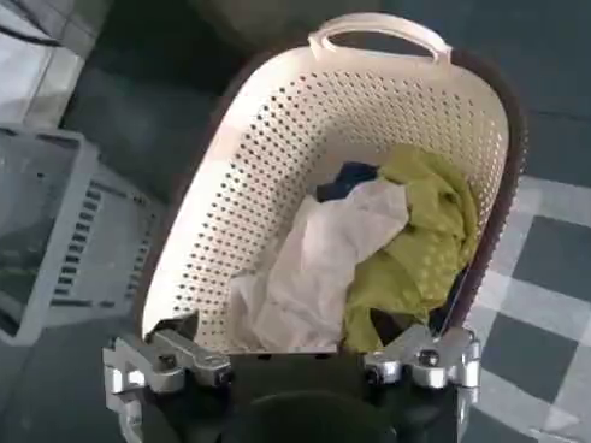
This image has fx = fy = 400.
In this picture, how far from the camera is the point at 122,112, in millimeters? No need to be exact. 847 mm.
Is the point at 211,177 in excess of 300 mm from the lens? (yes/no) Yes.
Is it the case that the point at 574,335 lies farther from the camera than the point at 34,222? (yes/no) No.
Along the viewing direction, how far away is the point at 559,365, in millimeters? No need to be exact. 397 mm.
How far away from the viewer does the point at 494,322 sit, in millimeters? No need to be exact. 430 mm.
